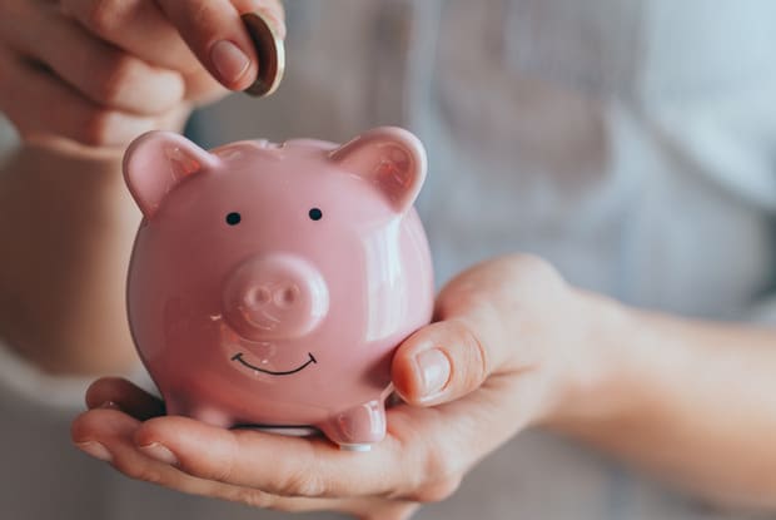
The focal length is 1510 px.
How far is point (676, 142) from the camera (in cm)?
64.5
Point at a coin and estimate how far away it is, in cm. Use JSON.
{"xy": [265, 54], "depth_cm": 43.5}
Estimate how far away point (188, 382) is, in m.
0.436
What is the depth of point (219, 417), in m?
0.441
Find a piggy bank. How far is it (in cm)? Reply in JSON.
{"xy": [279, 278], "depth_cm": 41.7}
